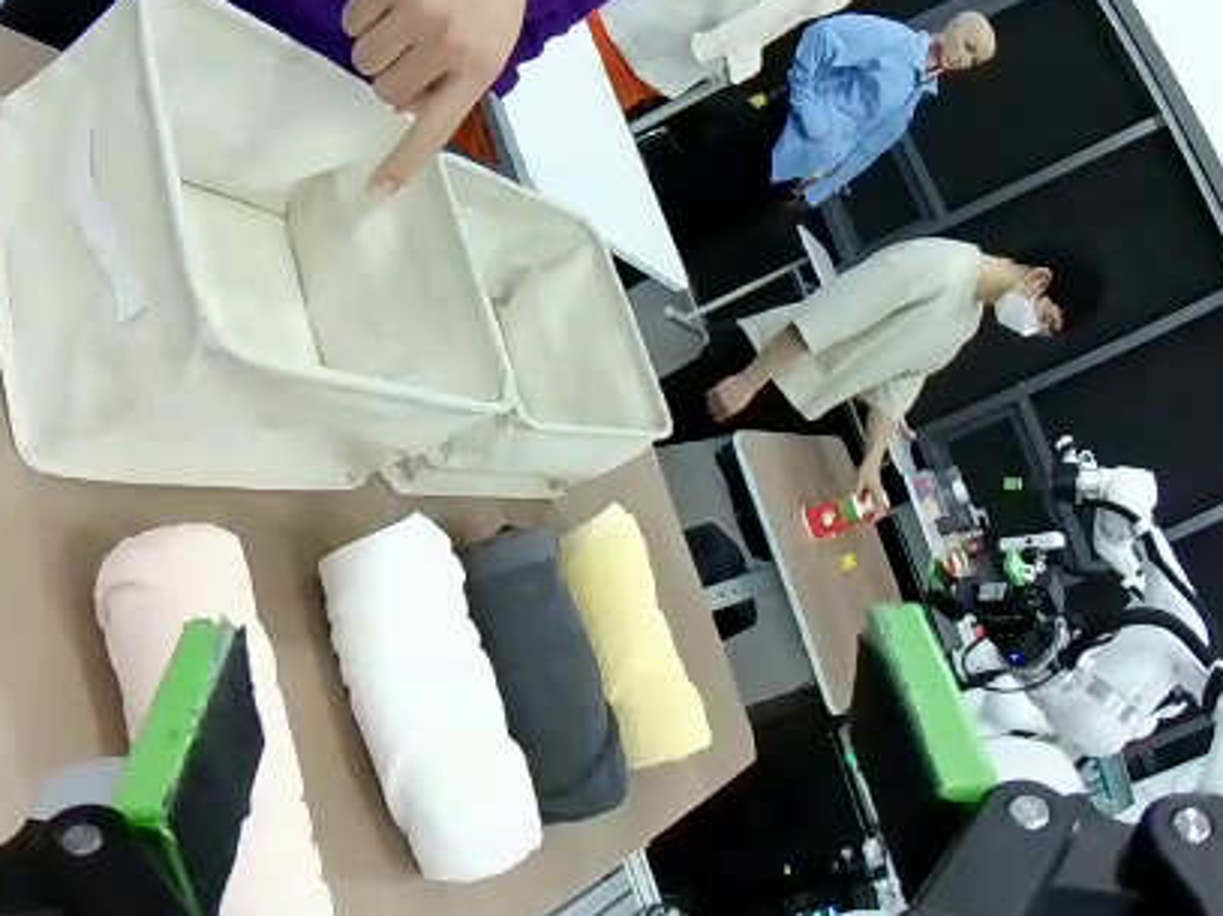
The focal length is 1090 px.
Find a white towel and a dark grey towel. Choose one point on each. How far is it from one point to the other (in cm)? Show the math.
White towel: pixel (419, 680), depth ≈ 58.6 cm
Dark grey towel: pixel (527, 620), depth ≈ 71.9 cm
Difference across the image ≈ 5.9 cm
Depth difference = 71.9 - 58.6 = 13.3 cm
Straight-line distance = √(difference across the image² + depth difference²) = √(5.9² + 13.3²) = 14.5 cm
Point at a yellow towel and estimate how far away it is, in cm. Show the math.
Pixel: (653, 698)
Opposite edges: (593, 521), (673, 757)
Size in pixels = √((673 - 593)² + (757 - 521)²) = 249 px
Physical size ≈ 20.8 cm
Depth = focal length · physical size / size in pixels = 1090 · 20.8 / 249 = 91.1 cm
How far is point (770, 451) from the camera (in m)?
2.183
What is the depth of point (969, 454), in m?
4.085
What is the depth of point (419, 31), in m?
0.506
